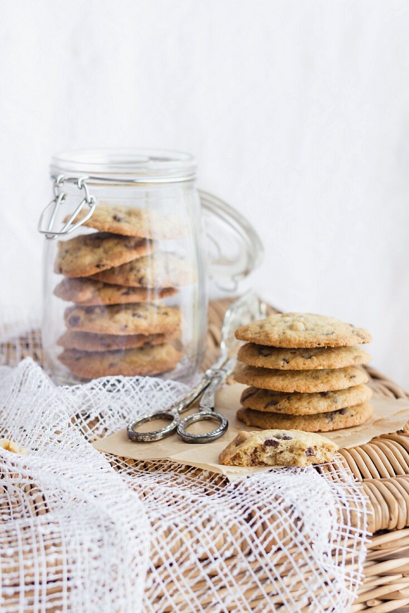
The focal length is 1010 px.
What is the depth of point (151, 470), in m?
0.562
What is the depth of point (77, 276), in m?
0.650
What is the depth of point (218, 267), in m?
0.839
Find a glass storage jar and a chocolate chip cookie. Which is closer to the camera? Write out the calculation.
Glass storage jar: pixel (134, 263), depth ≈ 65.0 cm
Chocolate chip cookie: pixel (308, 421), depth ≈ 58.0 cm
Comparison: 58.0 < 65.0
Closer: chocolate chip cookie
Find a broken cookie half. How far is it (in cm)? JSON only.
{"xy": [278, 449], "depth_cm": 53.9}
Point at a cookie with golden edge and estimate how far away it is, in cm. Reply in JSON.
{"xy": [300, 379], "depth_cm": 57.3}
